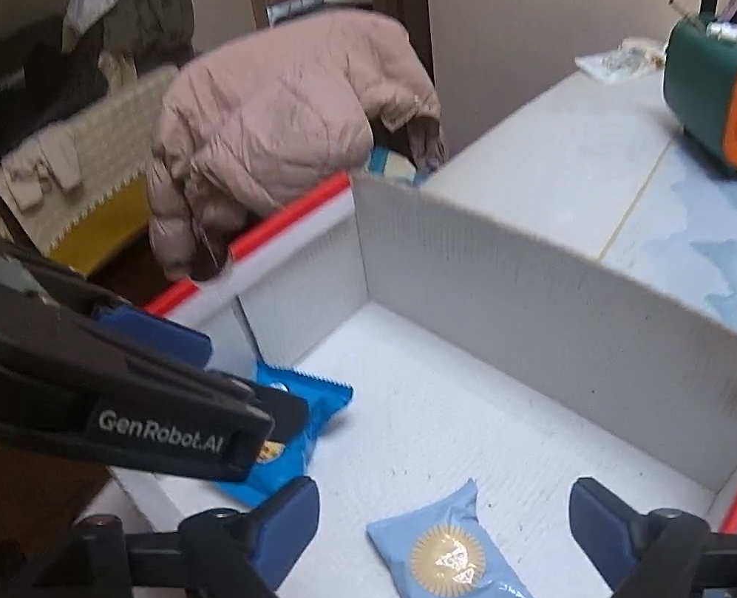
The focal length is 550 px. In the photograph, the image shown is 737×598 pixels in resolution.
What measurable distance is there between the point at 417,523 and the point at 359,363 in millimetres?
125

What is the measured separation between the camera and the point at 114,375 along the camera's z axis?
3.75 inches

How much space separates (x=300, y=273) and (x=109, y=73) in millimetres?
1615

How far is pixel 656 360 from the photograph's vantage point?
0.770 ft

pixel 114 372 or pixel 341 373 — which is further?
pixel 341 373

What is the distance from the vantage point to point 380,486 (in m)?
0.289

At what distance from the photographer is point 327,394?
0.305m

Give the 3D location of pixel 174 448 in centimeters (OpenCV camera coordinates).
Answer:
(-4.3, 3.1, 11.1)

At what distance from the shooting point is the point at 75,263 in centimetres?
153.9

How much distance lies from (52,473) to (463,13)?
1423 millimetres

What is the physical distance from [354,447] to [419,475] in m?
0.043

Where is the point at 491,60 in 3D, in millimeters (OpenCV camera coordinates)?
(251, -528, 1103)

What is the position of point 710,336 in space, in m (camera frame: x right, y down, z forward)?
(0.146, 0.013, 0.204)

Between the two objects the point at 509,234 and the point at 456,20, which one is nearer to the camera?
the point at 509,234

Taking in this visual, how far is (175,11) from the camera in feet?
5.123

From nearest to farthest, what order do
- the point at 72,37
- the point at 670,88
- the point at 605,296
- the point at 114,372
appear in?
the point at 114,372
the point at 605,296
the point at 670,88
the point at 72,37

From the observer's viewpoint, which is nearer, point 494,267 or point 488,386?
point 494,267

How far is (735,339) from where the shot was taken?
194mm

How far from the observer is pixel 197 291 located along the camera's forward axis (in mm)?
282

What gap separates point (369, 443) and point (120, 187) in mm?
1558

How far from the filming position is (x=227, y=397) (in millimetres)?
126

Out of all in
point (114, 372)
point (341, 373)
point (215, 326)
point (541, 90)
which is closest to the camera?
point (114, 372)

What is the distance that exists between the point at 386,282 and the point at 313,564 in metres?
0.190
